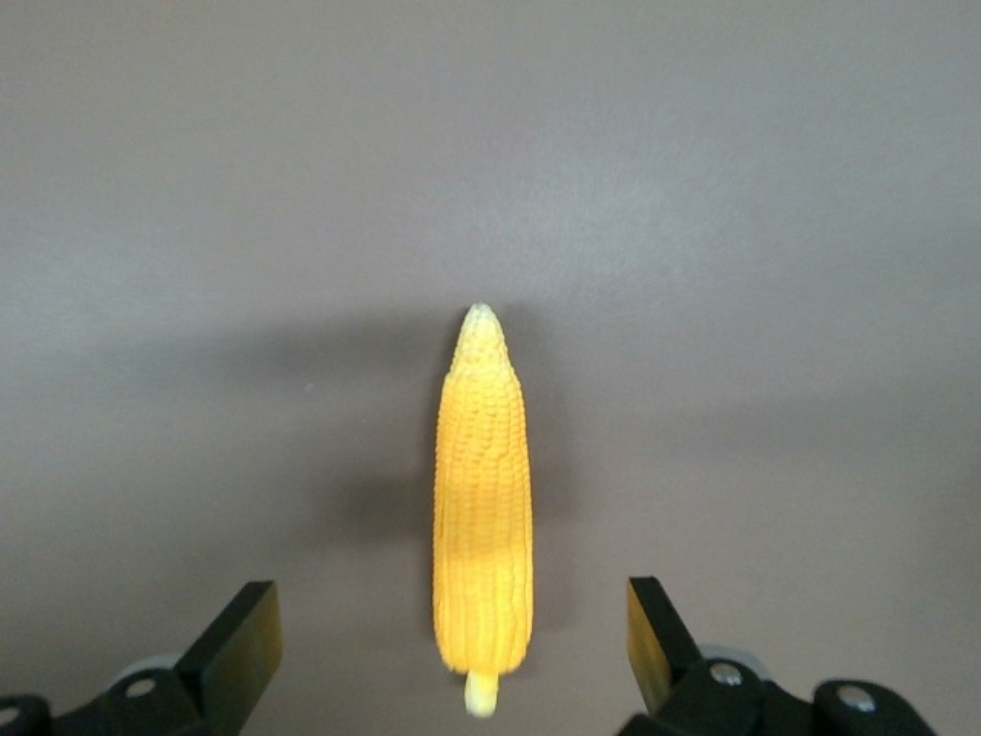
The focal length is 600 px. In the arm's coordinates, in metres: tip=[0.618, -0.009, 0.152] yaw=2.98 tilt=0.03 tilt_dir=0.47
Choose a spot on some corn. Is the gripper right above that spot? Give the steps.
Corn: at (482, 528)
Going straight down, the gripper lands at: (472, 482)
Error right in the image ≈ 0.003 m
Error up in the image ≈ -0.021 m
Image right, in the arm's axes = (cos(yaw), sin(yaw)) = (cos(2.98), sin(2.98)) = (-0.987, 0.161)
Image up, in the arm's axes = (-sin(yaw), cos(yaw)) = (-0.161, -0.987)
Move = error right * image right + error up * image up = 0.003 * (-0.987, 0.161) + (-0.021) * (-0.161, -0.987) = (0.000, 0.021) m
Target = tip + move = (0.618, -0.009) + (0.000, 0.021) = (0.618, 0.012) m
Length of the move = sqrt(0.000^2 + 0.021^2) = 0.021 m
Lined up (within 0.02 m)? 0.021 >= 0.02, so no
